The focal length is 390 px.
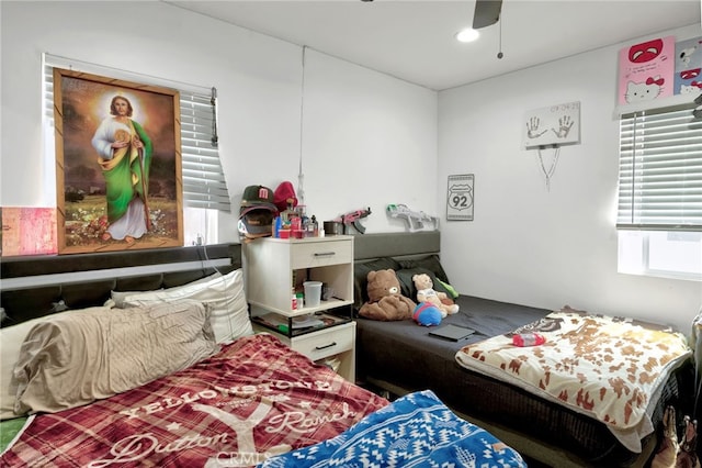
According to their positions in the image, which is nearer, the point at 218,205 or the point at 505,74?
the point at 218,205

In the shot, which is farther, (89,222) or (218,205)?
(218,205)

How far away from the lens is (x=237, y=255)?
8.30ft

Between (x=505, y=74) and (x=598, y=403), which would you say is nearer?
(x=598, y=403)

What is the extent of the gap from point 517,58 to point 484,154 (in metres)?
0.83

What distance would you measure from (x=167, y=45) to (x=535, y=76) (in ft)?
9.06

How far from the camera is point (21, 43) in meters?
1.81

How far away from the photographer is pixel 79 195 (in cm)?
196

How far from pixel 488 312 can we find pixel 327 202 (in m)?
1.51

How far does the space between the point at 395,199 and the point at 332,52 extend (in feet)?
4.39

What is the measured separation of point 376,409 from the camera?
1.52 m

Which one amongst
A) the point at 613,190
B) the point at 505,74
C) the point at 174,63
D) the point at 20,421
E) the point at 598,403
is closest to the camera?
the point at 20,421

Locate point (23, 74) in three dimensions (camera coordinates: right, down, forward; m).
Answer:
(-1.51, -0.74, 1.81)

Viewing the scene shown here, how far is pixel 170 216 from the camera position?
2.26 metres

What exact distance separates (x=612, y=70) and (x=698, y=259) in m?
1.43

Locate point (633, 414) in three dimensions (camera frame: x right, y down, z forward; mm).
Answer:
(1156, 738, 1607)

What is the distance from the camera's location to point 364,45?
2.85 metres

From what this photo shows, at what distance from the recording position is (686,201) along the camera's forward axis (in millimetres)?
2584

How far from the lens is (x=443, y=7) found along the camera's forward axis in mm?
2283

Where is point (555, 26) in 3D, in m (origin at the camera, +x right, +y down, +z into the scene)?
(1.33, -1.34, 2.55)

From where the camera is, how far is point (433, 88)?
12.6 ft

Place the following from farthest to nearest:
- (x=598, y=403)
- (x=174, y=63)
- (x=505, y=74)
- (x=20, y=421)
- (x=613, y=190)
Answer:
(x=505, y=74), (x=613, y=190), (x=174, y=63), (x=598, y=403), (x=20, y=421)

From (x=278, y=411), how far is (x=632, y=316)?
8.61ft
